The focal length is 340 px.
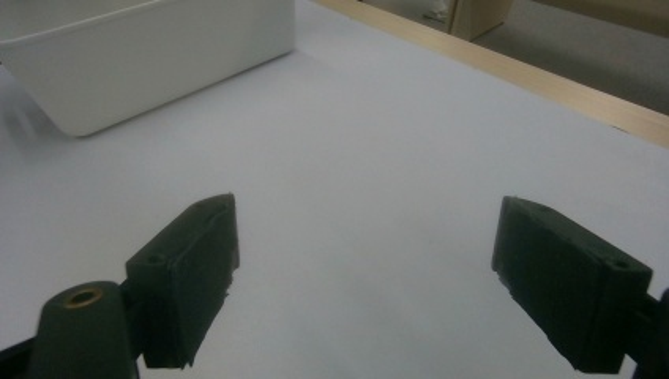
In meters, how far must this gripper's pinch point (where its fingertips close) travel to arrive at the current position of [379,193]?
0.158

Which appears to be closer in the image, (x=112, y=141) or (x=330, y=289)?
(x=330, y=289)

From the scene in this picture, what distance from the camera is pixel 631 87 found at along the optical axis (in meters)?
1.556

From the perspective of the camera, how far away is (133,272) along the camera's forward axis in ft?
0.211

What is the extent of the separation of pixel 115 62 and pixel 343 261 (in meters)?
0.258

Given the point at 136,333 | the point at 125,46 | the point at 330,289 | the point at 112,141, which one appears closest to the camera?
the point at 136,333

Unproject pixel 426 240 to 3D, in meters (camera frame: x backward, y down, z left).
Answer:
(-0.238, 0.036, -0.064)

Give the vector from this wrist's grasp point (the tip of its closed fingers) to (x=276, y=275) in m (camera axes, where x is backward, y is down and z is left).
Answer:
(-0.109, 0.049, 0.046)

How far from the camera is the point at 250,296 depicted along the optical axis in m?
0.212

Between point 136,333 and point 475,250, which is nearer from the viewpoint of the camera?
point 136,333

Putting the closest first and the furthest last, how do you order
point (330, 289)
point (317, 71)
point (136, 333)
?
point (136, 333), point (330, 289), point (317, 71)

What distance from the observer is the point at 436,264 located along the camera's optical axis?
226mm

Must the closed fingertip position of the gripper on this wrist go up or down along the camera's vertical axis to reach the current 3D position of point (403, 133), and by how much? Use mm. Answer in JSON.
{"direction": "up", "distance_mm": 58}

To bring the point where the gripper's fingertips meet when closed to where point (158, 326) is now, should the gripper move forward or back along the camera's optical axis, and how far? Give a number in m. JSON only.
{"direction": "back", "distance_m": 0.046}

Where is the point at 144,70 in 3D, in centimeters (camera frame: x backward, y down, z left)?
(-31.2, -10.9, 17.4)

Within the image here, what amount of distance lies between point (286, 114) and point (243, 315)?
0.200 metres

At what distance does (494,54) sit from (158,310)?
19.76 inches

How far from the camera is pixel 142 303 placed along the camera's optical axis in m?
0.065

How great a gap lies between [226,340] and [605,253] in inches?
7.37

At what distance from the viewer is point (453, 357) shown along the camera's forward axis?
187 millimetres

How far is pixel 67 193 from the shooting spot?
0.272m

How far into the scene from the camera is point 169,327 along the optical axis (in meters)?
0.066

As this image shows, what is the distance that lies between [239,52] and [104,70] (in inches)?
5.07

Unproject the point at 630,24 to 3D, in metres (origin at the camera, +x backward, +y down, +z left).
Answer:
(-1.242, -0.600, -1.078)

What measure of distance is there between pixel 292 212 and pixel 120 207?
0.133 m

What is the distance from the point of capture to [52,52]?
26.2 cm

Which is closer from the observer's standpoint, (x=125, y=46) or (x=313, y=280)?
(x=313, y=280)
